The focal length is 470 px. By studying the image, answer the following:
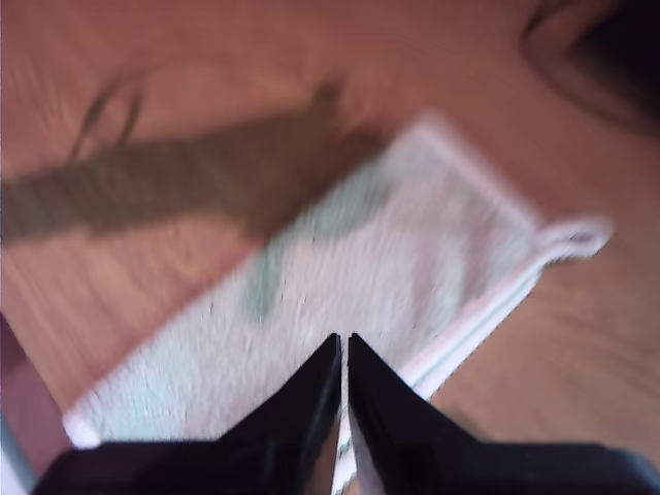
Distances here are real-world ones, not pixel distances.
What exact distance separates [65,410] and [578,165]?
14.72 inches

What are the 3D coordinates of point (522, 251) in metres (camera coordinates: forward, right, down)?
(0.295, 0.117, 0.001)

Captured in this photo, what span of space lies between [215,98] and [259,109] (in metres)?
0.038

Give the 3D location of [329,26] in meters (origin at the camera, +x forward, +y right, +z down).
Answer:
(0.403, -0.006, -0.192)

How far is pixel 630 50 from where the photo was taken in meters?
0.368

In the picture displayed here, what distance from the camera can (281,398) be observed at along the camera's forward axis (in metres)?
0.093

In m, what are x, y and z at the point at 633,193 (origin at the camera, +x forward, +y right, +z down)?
(0.326, 0.206, -0.039)

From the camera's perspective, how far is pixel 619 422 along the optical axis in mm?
264

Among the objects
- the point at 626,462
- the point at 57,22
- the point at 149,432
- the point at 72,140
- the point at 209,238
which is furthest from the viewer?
the point at 57,22

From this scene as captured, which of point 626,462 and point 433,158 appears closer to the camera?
point 626,462

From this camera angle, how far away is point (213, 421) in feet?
0.878

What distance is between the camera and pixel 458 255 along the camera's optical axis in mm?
297

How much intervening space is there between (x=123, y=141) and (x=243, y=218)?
12.0 centimetres

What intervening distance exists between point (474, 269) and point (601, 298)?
8.2cm

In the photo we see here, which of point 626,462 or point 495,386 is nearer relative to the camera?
point 626,462

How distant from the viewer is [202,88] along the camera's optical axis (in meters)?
0.380

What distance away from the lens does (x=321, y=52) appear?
392 millimetres

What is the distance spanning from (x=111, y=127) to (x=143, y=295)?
0.484 ft

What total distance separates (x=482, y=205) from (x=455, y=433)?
250 mm

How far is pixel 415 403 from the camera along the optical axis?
90 mm

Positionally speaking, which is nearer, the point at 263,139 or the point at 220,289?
the point at 220,289

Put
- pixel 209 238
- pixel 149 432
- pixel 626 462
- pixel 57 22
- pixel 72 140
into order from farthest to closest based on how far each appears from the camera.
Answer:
1. pixel 57 22
2. pixel 72 140
3. pixel 209 238
4. pixel 149 432
5. pixel 626 462

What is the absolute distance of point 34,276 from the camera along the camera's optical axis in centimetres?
31.7
